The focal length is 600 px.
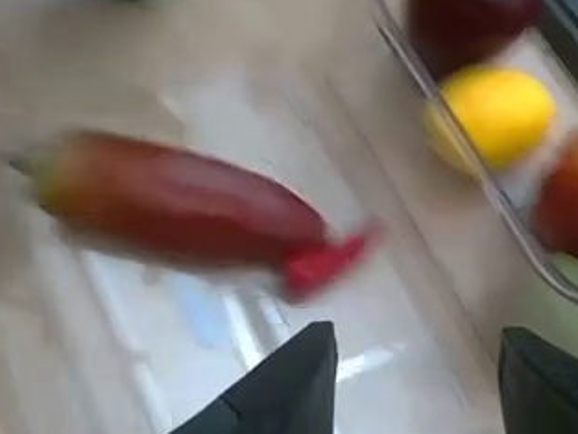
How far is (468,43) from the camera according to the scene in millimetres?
291

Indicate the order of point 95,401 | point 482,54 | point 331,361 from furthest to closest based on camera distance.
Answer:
point 482,54 → point 95,401 → point 331,361

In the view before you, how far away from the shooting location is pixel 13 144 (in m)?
0.30

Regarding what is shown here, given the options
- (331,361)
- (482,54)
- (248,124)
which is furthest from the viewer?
(248,124)

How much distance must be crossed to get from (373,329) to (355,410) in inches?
1.51

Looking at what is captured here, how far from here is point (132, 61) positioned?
1.075ft

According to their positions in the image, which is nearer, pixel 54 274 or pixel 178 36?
pixel 54 274

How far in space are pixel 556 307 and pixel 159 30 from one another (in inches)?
9.89

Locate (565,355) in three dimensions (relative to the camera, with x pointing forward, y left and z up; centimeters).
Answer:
(8.7, -4.3, -2.1)

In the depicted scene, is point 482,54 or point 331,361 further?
point 482,54

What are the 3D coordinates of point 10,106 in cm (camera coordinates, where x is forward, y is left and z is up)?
(30.7, 13.1, 5.2)

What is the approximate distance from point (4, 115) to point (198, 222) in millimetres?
116

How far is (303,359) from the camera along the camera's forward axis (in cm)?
8.7

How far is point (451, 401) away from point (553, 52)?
0.24 meters

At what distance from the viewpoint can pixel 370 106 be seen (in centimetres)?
33.3

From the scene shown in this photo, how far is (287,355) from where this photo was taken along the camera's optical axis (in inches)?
3.50

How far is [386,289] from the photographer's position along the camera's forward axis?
28.4 centimetres

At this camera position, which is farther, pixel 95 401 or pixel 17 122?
pixel 17 122

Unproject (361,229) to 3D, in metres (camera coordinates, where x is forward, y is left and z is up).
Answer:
(0.296, -0.037, -0.007)

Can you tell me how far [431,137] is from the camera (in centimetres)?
30.9

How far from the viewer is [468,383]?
10.50 inches

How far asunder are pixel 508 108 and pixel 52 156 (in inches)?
8.06

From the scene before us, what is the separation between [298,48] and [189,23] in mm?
61
